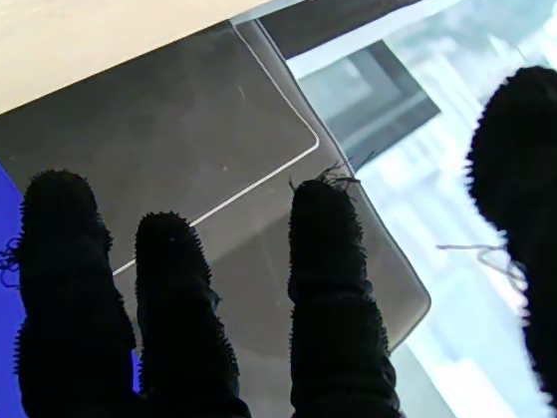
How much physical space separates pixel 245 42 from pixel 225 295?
28.8 centimetres

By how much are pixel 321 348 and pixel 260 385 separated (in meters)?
0.39

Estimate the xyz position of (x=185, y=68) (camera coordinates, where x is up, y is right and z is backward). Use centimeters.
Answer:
(14.6, -9.7, -55.8)

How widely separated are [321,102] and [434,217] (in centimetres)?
18.4

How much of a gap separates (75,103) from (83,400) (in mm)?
444

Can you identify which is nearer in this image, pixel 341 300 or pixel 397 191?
pixel 341 300

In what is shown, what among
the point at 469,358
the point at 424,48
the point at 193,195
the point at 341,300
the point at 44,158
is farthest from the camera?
the point at 424,48

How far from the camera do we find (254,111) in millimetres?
580

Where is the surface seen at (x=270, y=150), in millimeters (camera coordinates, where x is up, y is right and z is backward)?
(62, -9, -571)

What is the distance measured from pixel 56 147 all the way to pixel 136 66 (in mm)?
118

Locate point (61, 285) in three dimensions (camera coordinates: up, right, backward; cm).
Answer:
(-1.6, -4.5, -11.1)

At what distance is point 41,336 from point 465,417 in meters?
0.54

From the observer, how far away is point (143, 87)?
52.9cm

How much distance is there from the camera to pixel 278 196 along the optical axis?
1.824 ft

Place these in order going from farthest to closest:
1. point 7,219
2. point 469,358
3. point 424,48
point 424,48
point 469,358
point 7,219

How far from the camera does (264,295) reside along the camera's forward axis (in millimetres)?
515

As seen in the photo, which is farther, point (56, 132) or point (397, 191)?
point (397, 191)

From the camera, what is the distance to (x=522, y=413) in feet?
1.91

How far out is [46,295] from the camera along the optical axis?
10.9 cm

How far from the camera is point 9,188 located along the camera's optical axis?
0.34m

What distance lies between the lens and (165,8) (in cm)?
39.3

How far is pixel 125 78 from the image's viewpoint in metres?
0.52

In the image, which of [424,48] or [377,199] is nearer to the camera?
[377,199]
